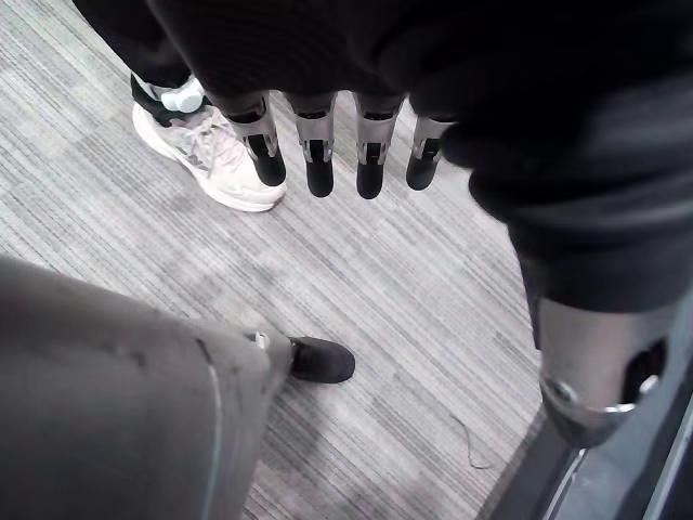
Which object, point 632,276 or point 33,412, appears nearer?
point 632,276

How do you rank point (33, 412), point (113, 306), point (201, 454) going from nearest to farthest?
point (33, 412)
point (113, 306)
point (201, 454)

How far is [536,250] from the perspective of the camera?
0.072m

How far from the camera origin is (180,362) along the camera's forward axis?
15.9 cm

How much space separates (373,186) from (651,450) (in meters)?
0.635

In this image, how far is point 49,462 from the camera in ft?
0.311

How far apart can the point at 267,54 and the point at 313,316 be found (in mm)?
508

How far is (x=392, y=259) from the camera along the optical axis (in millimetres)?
609

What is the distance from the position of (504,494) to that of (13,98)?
1044 millimetres

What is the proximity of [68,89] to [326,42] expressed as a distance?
0.716 meters

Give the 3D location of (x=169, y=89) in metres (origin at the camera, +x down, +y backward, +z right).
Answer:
(-0.231, -0.420, -0.239)

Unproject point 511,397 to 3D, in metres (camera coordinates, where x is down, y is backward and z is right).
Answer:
(0.231, -0.594, 0.282)

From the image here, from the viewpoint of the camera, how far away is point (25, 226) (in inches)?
19.45

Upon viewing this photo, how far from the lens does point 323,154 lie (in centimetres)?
15.5

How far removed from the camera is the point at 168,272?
0.523 m

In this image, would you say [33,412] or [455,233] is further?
[455,233]

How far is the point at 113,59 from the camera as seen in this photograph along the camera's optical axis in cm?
56.6

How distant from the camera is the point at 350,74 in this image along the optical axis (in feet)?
0.256

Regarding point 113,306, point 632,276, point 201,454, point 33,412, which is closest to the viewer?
point 632,276

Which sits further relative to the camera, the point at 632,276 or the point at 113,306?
the point at 113,306

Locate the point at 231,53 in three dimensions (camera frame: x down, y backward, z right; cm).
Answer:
(-4.8, -7.4, -2.8)

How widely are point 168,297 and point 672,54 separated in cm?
58.7

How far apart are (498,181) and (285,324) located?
51.7cm
